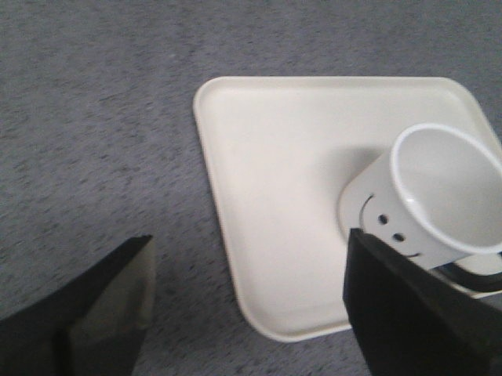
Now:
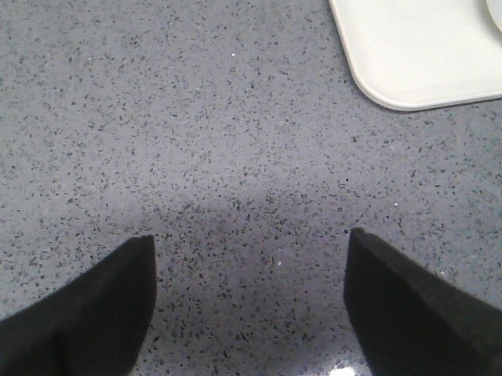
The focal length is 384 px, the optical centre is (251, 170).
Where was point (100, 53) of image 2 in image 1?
out of view
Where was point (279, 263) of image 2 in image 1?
out of view
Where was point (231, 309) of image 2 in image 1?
out of view
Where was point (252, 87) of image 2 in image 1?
hidden
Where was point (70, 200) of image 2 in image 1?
out of view
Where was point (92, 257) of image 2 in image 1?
out of view
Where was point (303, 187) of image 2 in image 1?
out of view
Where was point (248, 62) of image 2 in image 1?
hidden
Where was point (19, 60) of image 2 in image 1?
out of view
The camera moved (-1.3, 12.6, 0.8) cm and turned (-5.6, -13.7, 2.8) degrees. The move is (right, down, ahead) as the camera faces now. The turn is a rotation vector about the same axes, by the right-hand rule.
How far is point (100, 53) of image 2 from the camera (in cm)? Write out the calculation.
Match in image 1: out of view, so can't triangulate
Depth by eye ≈ 26.0 cm
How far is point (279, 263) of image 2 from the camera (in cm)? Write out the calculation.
Match in image 1: out of view, so can't triangulate
Depth by eye ≈ 21.5 cm
